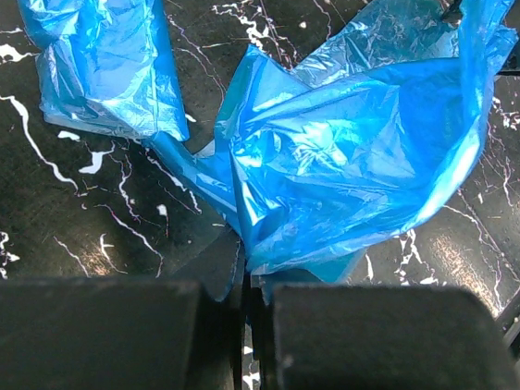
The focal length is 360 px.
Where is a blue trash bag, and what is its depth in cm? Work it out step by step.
Location: (92, 4)
Opposite edges: (37, 57), (167, 32)
Apparent span = √((167 − 37)² + (57 − 32)²) = 132 px
Physical span ≈ 6.4 cm
Distance = focal length × physical span / apparent span = 360 × 6.4 / 132 = 17.5 cm
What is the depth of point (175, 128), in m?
0.19
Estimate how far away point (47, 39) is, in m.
0.16
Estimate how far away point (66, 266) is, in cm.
20.6
